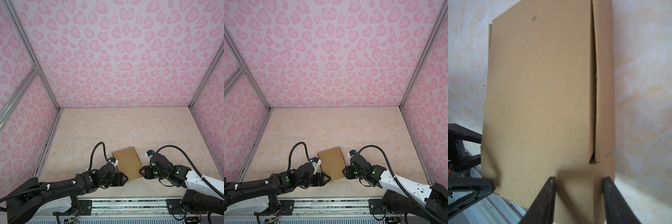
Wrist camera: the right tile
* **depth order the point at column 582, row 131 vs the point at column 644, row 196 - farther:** The point at column 644, row 196
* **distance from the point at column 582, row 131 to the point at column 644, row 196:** 9.5 cm
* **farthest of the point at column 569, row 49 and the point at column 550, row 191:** The point at column 569, row 49
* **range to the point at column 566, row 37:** 10.5 cm
